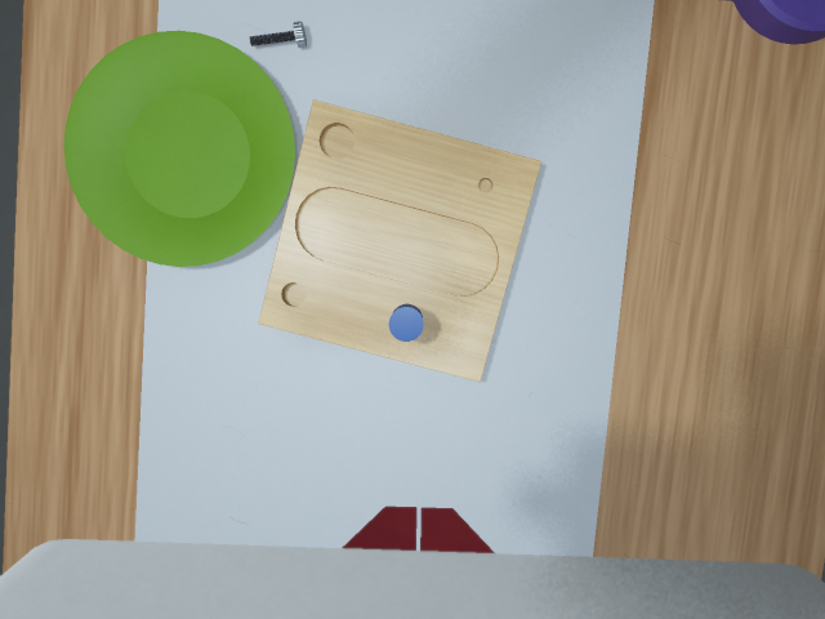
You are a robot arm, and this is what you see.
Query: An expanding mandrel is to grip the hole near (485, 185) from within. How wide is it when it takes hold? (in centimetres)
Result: 0.9 cm
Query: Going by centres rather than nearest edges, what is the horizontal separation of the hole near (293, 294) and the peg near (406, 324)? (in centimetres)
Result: 7.5 cm
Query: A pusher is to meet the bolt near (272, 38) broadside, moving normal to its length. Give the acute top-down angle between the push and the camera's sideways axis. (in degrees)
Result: 79 degrees
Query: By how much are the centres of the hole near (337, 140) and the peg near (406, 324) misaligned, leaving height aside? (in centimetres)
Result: 12.1 cm
